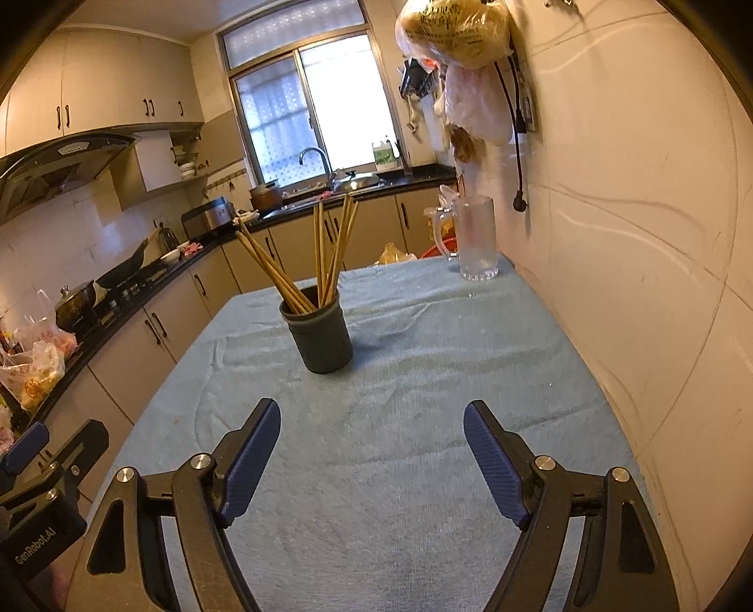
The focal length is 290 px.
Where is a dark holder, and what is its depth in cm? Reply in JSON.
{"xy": [320, 332], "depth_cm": 36.3}
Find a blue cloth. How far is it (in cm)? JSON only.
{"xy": [372, 509], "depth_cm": 22.5}
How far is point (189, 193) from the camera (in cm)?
188.4
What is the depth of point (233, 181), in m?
1.862
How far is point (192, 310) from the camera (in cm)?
129.6
